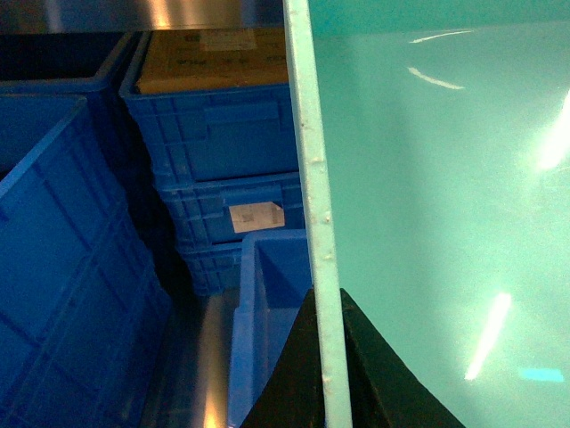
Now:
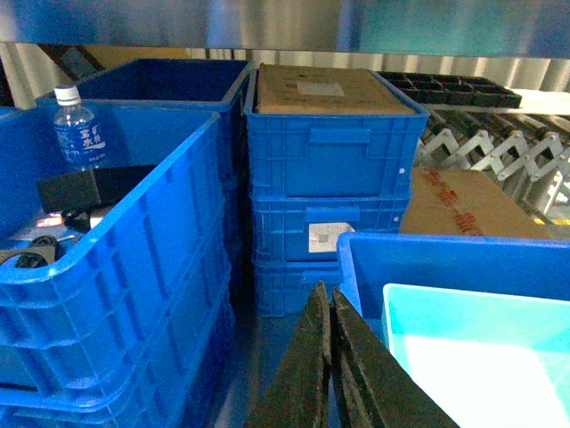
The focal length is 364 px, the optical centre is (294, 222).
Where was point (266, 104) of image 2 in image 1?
[149, 78]
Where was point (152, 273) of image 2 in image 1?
[3, 332]
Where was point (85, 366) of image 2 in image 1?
out of view
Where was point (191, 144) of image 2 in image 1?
[36, 158]
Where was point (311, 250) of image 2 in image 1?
[237, 230]
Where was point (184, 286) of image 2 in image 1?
[73, 314]
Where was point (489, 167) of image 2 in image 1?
hidden
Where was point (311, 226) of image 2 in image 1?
[231, 208]
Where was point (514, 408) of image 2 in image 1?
hidden
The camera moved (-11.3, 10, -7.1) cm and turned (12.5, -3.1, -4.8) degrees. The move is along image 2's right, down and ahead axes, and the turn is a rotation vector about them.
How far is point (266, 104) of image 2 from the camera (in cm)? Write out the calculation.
Same point in image 1: (149, 78)
Lens distortion: small
Corrected for the turn = (149, 78) rotated by (-12.5, 3.1, 4.8) degrees = (188, 156)
Disparity in x = 188 - 266 = -78 px
Pixels from centre = 188 - 294 = -106 px
Depth = (focal length * move right - pixels from centre * move ahead) / disparity = (364 * (-11.3) - (-106) * (-7.1)) / (-78) = (-4113.2 - 752.6) / (-78) = -4865.8 / (-78) = 62.4 cm
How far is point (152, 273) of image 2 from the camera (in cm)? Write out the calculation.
Same point in image 1: (3, 332)
Lens distortion: small
Corrected for the turn = (3, 332) rotated by (-12.5, 3.1, 4.8) degrees = (-1, 393)
Disparity in x = -1 - 152 = -153 px
Pixels from centre = -1 - 294 = -295 px
Depth = (focal length * move right - pixels from centre * move ahead) / disparity = (364 * (-11.3) - (-295) * (-7.1)) / (-153) = (-4113.2 - 2094.5) / (-153) = -6207.7 / (-153) = 40.6 cm
